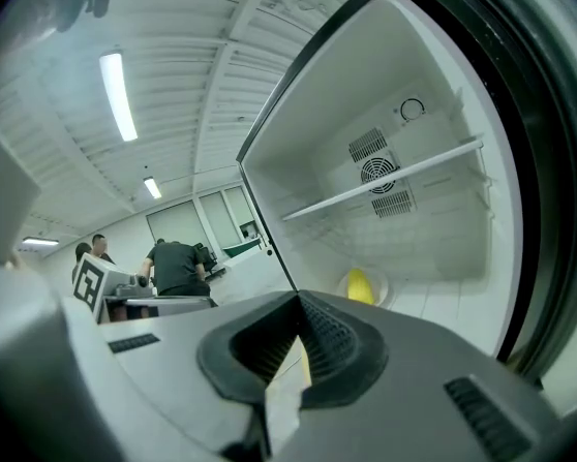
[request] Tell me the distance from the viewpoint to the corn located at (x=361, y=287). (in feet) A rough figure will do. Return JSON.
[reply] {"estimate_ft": 1}
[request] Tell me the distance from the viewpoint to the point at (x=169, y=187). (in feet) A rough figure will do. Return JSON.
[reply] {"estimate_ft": 12}
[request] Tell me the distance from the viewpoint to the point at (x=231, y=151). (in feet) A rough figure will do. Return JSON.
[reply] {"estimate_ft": 11}
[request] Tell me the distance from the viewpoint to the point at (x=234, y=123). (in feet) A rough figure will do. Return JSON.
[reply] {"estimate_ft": 8}
